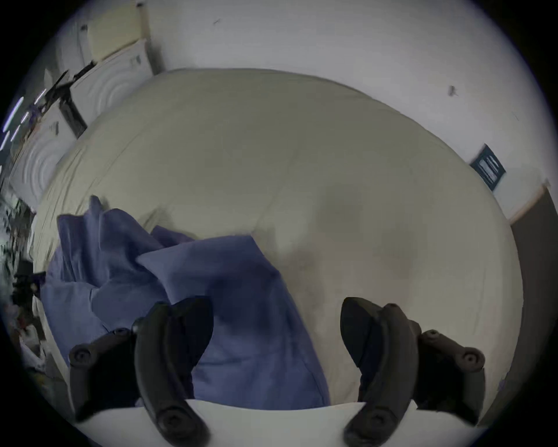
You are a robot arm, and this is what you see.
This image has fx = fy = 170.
Camera distance of the spot at pixel <223, 143>? Tell me briefly. Answer: The camera is 19.7 cm from the spot at pixel <223, 143>.
Camera distance of the spot at pixel <400, 224>? Tell me briefly. Answer: The camera is 15.5 cm from the spot at pixel <400, 224>.
Camera distance of the spot at pixel <330, 280>? Tell me briefly. Answer: The camera is 12.8 cm from the spot at pixel <330, 280>.
Camera distance of the spot at pixel <298, 140>? Tell me briefly. Answer: The camera is 20.6 cm from the spot at pixel <298, 140>.
Camera distance of the spot at pixel <326, 298>? Tell me briefly. Answer: The camera is 12.2 cm from the spot at pixel <326, 298>.
